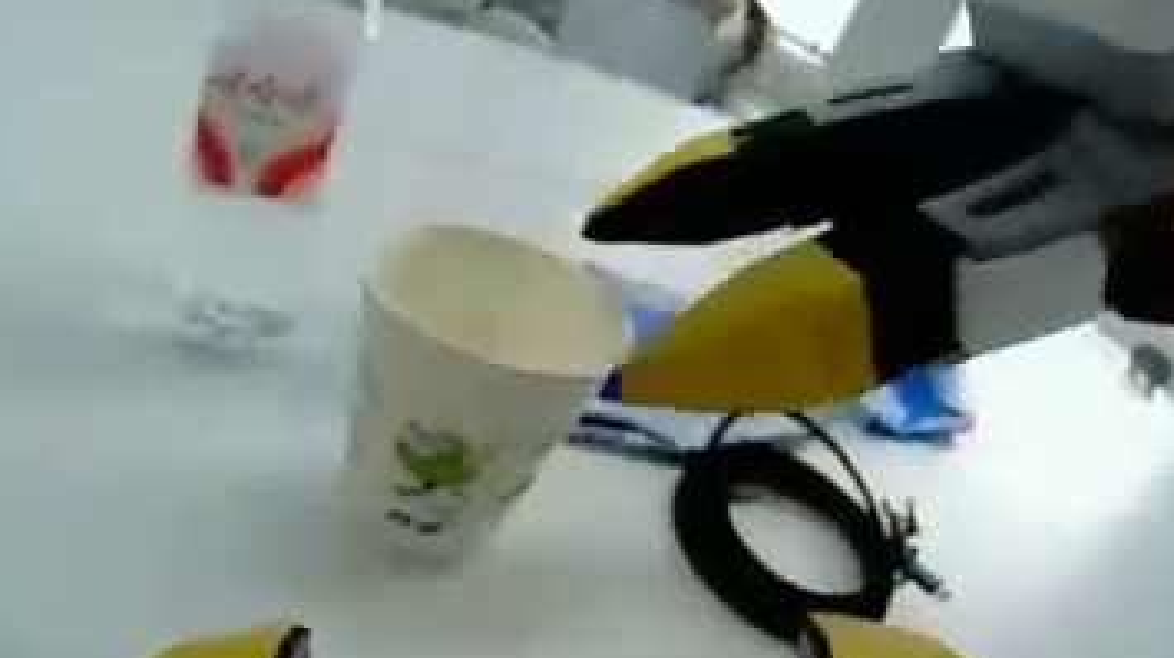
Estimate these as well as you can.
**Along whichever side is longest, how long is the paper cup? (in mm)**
It comes to about 96 millimeters.

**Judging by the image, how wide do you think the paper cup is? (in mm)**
Looks like 57 millimeters.

